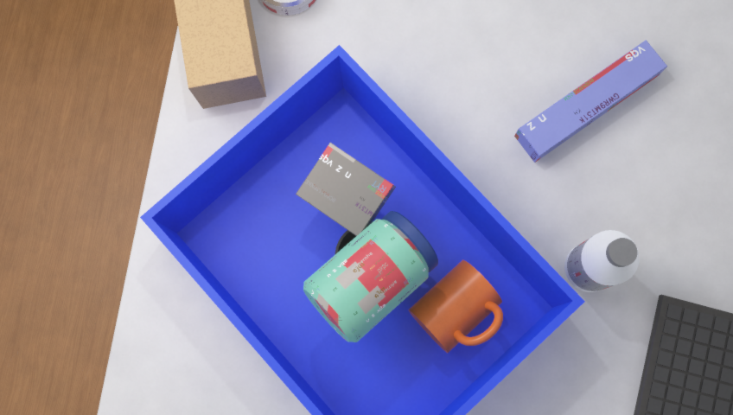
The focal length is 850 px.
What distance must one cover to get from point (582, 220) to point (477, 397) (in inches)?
11.20

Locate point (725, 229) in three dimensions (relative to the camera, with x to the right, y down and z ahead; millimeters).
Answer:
(445, 27, 1051)

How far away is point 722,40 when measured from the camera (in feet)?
3.592

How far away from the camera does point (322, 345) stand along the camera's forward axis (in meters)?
1.033

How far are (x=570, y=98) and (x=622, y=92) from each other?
0.066 meters

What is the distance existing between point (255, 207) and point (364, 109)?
0.614 ft

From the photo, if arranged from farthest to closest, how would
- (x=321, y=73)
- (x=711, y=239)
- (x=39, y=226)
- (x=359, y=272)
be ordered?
(x=39, y=226) → (x=711, y=239) → (x=321, y=73) → (x=359, y=272)

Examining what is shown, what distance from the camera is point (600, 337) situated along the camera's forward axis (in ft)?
3.380

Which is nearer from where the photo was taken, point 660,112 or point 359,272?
point 359,272

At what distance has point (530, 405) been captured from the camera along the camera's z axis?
1.018 metres

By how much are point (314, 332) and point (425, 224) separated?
0.192 meters

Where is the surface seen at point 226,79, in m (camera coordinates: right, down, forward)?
(-0.167, -0.153, 1.012)

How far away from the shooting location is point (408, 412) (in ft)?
3.334

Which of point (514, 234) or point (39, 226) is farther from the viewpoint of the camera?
point (39, 226)

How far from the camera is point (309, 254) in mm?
1053

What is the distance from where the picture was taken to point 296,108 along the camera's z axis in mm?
1018

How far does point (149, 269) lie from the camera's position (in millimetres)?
1058
